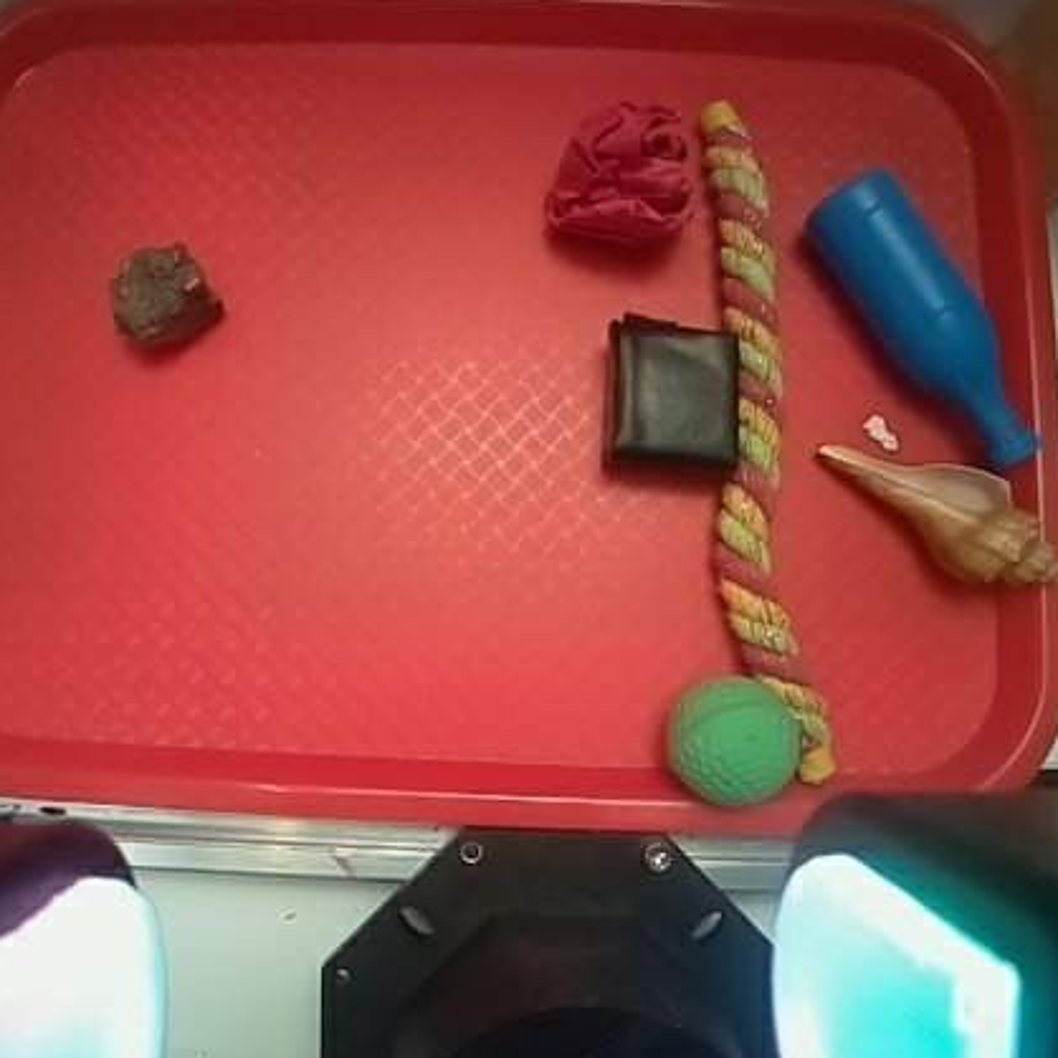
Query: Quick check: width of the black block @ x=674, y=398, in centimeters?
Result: Probably around 4.2 cm.
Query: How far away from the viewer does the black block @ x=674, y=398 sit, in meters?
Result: I'd say 0.276 m.
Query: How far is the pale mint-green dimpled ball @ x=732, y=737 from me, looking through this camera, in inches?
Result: The pale mint-green dimpled ball @ x=732, y=737 sits about 10.3 in away.
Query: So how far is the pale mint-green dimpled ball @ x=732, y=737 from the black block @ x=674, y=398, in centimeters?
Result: My estimate is 11.2 cm.
